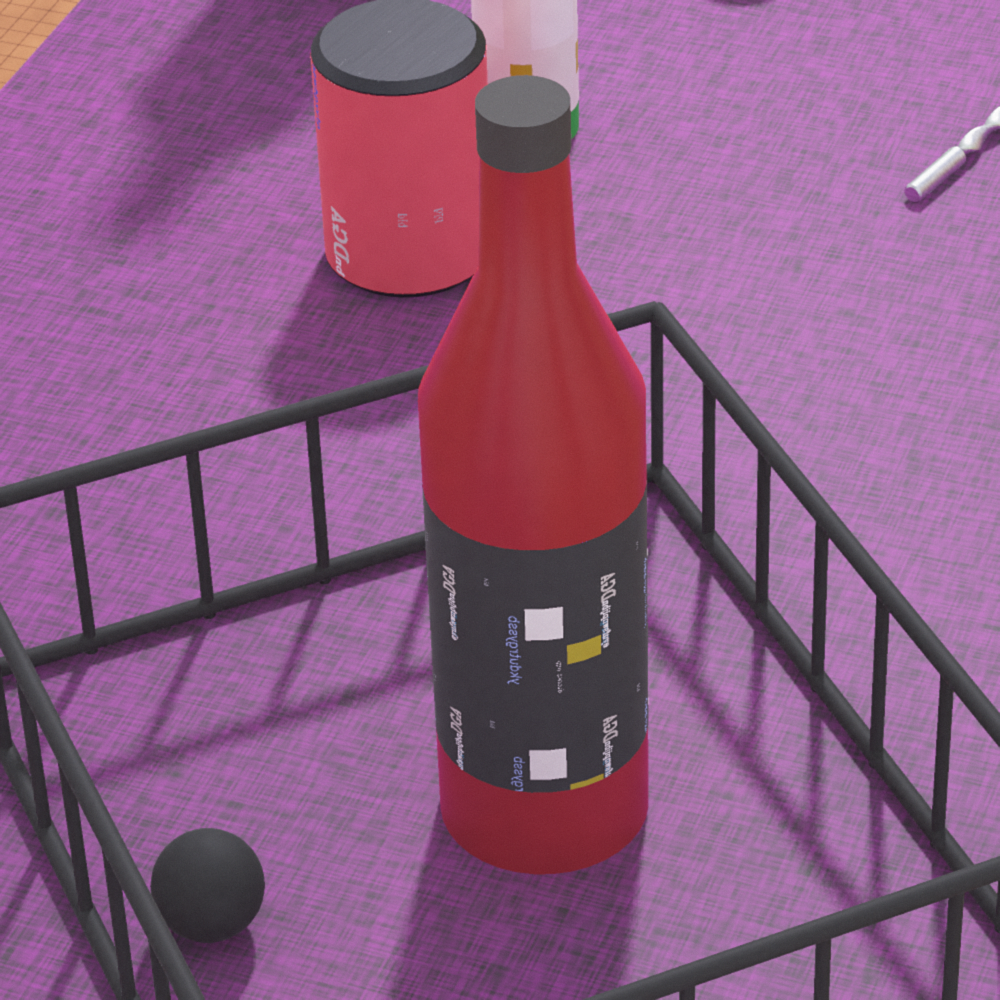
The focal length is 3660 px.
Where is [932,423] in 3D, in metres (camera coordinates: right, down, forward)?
(0.177, -0.031, 1.499)

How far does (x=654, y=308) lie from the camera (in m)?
1.42

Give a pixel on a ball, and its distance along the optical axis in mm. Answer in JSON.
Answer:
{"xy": [208, 885], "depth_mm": 1255}

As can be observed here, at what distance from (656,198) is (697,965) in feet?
1.85

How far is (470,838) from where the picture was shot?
1306 mm

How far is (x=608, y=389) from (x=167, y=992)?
24.3 cm

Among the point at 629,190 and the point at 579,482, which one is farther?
the point at 629,190

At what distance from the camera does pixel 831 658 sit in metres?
1.39

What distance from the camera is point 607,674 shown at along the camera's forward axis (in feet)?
4.11

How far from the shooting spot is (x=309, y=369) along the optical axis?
1540 mm

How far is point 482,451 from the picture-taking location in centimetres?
118.8

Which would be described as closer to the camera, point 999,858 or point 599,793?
point 999,858

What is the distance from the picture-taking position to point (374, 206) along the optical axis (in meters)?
1.55

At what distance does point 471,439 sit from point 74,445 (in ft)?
1.17

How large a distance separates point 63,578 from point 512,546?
29.0 cm

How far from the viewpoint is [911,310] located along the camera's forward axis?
156.0 cm

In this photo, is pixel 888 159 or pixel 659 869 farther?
pixel 888 159

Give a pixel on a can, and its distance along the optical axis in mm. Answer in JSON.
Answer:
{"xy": [399, 145], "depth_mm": 1525}

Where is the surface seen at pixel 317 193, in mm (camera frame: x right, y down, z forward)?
(-82, -138, 1643)
